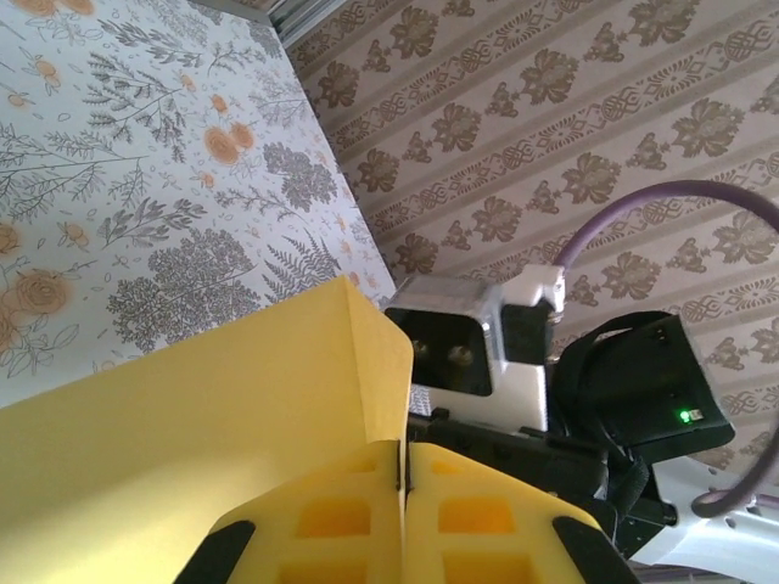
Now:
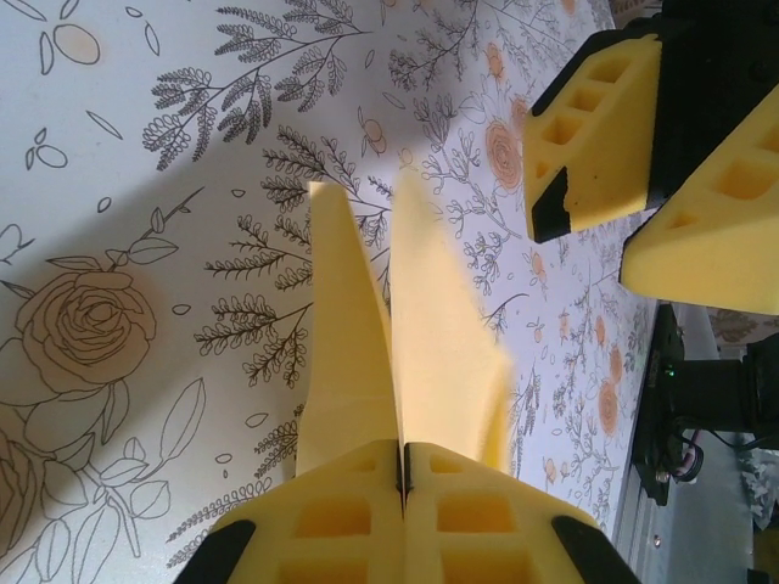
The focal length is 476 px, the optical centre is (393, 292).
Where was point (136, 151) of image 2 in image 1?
out of view
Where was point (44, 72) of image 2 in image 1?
out of view
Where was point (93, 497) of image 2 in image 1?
out of view
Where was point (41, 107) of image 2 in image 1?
out of view
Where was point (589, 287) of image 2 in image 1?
hidden
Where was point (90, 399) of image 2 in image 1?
out of view
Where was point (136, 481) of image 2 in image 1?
out of view
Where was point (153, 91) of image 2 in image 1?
out of view
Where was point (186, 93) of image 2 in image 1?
out of view
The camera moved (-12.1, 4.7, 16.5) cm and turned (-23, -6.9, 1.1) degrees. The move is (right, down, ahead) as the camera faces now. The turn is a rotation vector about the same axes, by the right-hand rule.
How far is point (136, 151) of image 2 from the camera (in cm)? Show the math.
In image 1: out of view, so can't triangulate
Estimated depth ≈ 11.6 cm
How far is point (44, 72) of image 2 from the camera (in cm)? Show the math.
In image 1: out of view, so can't triangulate
Estimated depth ≈ 10.3 cm
